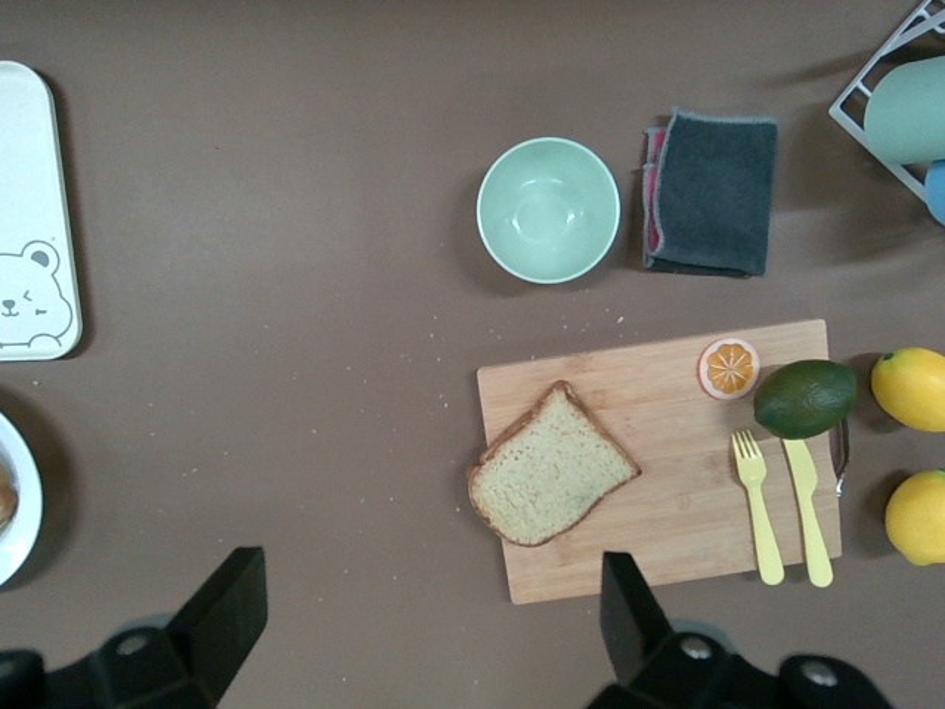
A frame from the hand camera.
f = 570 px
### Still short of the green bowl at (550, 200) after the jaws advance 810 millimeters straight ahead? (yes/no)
no

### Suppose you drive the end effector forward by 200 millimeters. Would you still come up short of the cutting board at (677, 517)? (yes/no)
yes

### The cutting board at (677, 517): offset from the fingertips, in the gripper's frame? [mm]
right 209, down 140, forward 373

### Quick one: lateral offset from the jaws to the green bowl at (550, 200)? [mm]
right 81

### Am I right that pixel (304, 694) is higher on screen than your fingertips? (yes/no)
no

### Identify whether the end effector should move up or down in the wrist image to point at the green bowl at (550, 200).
up

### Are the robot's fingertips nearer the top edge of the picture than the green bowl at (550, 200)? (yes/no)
no

